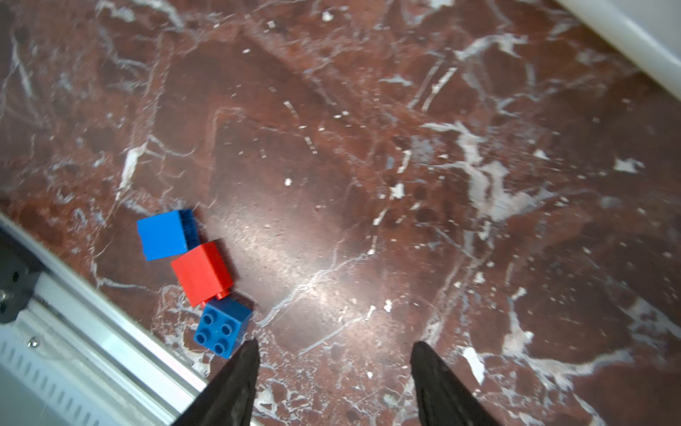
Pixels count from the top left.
Operator: Guess how far the spot at (449, 62) is from the lens.
Robot: around 16.3 cm
Operator: Locate the red brick with one point.
Robot: (201, 272)
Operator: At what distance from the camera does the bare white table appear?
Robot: not found
